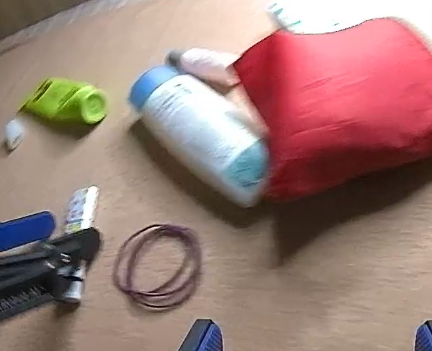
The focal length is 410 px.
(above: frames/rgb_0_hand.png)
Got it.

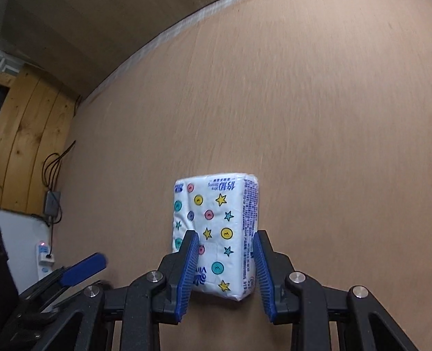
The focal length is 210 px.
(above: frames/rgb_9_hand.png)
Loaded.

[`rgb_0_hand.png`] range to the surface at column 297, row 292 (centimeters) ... 19.4
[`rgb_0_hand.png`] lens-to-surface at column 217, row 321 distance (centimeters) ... 20.4
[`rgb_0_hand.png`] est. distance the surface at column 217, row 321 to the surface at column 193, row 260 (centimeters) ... 4.0
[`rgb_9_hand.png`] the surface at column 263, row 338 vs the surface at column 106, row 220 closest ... surface at column 263, row 338
